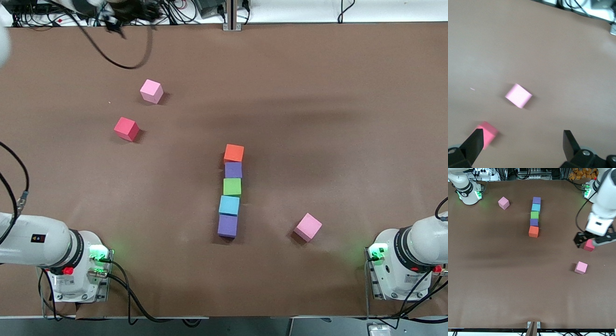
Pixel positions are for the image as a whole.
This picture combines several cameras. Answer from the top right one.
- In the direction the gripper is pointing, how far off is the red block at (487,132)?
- Roughly 10.9 inches.
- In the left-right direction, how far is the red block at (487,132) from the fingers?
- 5.5 inches left.
